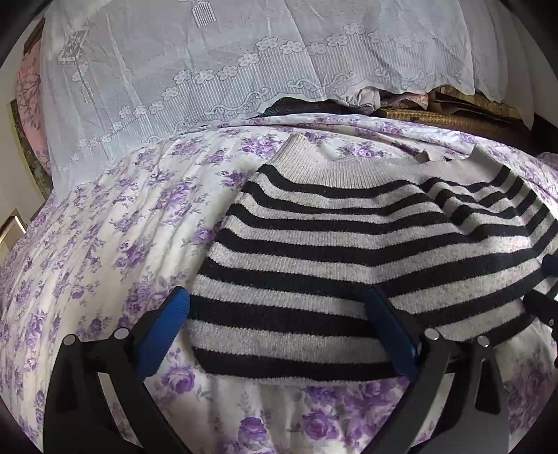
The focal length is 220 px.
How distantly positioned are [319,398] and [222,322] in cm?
7.0

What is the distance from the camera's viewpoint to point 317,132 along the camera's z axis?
0.342 metres

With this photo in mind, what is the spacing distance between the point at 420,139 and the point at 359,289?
0.971ft

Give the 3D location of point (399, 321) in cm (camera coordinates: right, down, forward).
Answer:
(5.3, 3.9, 7.6)

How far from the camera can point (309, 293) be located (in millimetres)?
125

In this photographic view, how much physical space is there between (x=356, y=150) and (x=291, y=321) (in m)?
0.268

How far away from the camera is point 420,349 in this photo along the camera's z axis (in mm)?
60

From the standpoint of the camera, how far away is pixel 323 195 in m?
0.208

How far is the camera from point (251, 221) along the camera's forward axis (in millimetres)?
180

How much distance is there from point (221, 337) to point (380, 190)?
0.621 ft

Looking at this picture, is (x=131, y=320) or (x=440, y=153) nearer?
(x=131, y=320)

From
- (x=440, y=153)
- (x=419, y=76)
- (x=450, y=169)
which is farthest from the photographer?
(x=419, y=76)

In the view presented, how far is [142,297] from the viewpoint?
0.462 feet

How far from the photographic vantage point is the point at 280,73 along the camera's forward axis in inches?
16.87

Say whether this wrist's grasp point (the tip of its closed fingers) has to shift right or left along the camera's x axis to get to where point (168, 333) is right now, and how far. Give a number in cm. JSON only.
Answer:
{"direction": "left", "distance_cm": 5.0}

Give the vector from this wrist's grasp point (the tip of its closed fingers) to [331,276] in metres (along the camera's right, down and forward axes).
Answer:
(0.036, -0.005, 0.003)

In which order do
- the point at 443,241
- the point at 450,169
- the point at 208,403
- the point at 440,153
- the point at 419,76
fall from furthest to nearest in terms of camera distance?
the point at 419,76 → the point at 440,153 → the point at 450,169 → the point at 443,241 → the point at 208,403

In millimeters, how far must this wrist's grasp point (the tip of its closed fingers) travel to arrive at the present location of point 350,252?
58

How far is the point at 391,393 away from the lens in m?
0.076

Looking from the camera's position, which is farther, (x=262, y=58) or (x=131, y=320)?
(x=262, y=58)

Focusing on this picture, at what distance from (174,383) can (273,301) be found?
0.082m

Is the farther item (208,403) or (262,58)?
(262,58)

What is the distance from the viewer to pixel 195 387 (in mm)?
95

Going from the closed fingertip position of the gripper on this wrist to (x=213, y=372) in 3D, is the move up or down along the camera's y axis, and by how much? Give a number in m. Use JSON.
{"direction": "down", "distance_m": 0.045}

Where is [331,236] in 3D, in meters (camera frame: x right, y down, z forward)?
(0.042, 0.004, 0.161)

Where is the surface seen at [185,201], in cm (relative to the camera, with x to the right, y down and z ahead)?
(-10.9, -3.4, 24.0)

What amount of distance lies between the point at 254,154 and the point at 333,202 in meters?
0.165
